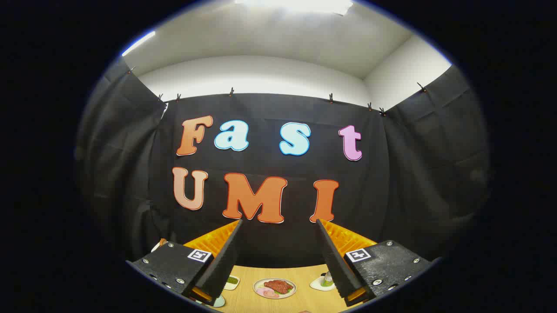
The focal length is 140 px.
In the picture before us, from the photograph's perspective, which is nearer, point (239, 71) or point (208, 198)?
point (208, 198)

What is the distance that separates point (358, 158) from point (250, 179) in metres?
0.68

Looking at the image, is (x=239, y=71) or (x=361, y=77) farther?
(x=361, y=77)

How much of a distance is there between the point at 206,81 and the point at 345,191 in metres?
2.00

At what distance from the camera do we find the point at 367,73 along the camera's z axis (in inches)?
60.21

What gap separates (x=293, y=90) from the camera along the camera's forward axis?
58.34 inches

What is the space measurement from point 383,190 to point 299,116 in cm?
81.2

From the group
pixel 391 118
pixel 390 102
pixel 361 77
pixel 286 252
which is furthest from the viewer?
pixel 361 77

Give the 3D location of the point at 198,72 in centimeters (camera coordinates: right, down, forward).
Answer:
(-117.3, -143.4, 133.8)

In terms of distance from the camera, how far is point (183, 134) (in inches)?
32.18

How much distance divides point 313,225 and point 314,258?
30.8cm

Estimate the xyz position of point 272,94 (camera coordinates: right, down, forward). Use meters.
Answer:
(-0.071, -0.551, 0.915)

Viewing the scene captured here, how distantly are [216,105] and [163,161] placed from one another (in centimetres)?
61.6

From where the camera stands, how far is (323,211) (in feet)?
2.50

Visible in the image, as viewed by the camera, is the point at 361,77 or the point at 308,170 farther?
the point at 361,77

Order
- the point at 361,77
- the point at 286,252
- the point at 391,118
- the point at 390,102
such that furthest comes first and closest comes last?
the point at 361,77 → the point at 390,102 → the point at 391,118 → the point at 286,252

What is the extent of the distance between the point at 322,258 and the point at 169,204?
115.9 cm

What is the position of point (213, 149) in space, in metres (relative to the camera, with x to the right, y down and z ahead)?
(-0.427, -0.088, 0.807)

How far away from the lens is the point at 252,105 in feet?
2.90

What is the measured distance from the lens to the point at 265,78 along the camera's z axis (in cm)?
146.1

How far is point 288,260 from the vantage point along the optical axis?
70.9cm

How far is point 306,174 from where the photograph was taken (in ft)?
2.59

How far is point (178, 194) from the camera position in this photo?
2.457 ft
